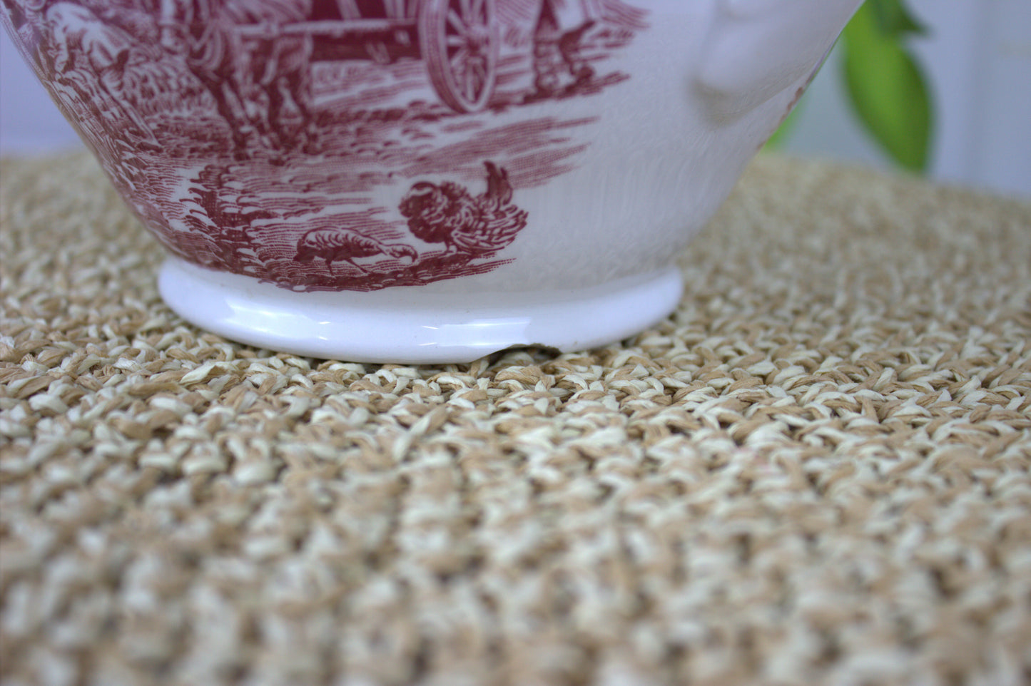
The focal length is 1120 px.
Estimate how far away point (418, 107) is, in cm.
15.3
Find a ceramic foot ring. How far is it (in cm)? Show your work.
Position in the image: (414, 315)
Edge pixels: (162, 294), (665, 315)
Size in the image = √((665 - 162)² + (315 - 294)²) = 503 px
True size ≈ 8.0 cm
Distance from the camera = focal length · true size / size in the image = 1120 · 8.0 / 503 = 17.8 cm
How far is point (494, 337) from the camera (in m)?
0.178
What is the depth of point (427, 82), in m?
0.151
